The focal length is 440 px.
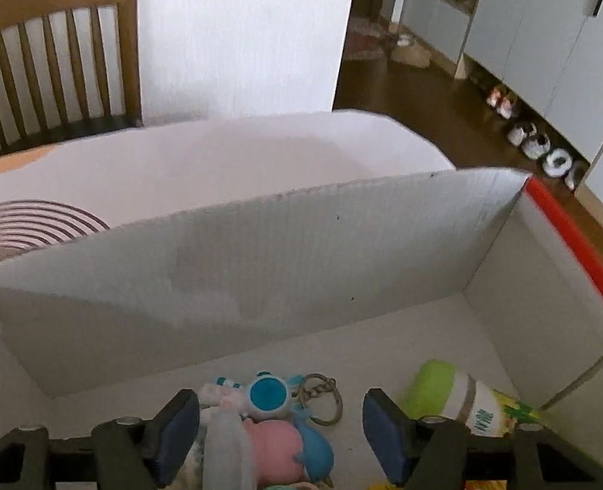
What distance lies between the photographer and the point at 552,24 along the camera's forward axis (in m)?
1.582

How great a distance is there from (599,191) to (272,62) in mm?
1464

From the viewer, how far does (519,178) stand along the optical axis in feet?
0.720

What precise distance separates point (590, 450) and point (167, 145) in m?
0.381

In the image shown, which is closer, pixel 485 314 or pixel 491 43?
pixel 485 314

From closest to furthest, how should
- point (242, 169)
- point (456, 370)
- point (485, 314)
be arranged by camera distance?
point (456, 370), point (485, 314), point (242, 169)

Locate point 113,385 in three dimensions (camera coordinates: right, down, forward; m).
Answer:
(-0.103, 0.075, 0.218)

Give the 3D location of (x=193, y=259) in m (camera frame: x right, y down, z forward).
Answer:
(-0.045, 0.006, 0.180)

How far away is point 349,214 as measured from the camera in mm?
199

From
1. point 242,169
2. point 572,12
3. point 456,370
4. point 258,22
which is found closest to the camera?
point 456,370

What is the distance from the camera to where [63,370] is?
19.2cm

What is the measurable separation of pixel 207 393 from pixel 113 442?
131mm

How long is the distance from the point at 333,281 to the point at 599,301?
13.9 cm

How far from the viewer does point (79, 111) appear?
0.932 metres

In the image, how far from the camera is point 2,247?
0.262m

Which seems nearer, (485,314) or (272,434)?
(272,434)

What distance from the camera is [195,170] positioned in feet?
1.132

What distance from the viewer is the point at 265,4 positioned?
942mm

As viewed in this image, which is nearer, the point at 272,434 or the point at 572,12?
the point at 272,434

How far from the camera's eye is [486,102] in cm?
215.0

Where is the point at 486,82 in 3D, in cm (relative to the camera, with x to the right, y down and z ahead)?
(101.0, -90.3, 217.9)

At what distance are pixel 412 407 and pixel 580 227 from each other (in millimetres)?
1796

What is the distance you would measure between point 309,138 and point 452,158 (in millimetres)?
1560
